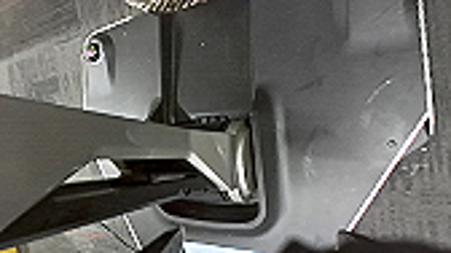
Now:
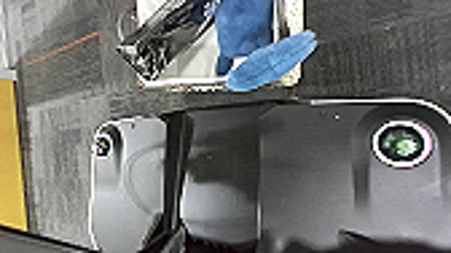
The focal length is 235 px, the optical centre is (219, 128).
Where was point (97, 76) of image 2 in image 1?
[72, 18]
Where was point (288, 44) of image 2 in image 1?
out of view
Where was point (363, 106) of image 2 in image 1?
out of view
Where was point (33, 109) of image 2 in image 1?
[1, 63]
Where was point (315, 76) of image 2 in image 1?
out of view
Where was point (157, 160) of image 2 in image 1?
[151, 51]
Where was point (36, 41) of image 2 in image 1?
out of view
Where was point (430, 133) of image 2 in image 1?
out of view
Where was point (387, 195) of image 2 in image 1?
[360, 24]
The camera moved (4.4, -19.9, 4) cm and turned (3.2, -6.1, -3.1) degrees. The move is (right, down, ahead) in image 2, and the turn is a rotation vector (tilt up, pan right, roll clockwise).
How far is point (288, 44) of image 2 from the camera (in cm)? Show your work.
In image 1: out of view, so can't triangulate
Depth by eye ≈ 37.1 cm
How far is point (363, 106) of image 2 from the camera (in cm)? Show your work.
In image 1: out of view, so can't triangulate
Depth by eye ≈ 30.1 cm
